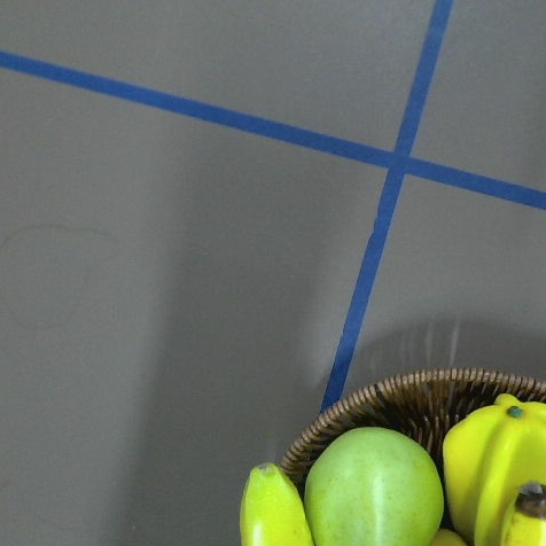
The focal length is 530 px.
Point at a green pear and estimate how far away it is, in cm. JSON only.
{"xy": [373, 493], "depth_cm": 21.7}
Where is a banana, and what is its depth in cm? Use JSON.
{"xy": [272, 488], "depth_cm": 22.7}
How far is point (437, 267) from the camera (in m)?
0.302
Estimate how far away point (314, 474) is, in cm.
23.8
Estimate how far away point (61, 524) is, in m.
0.335
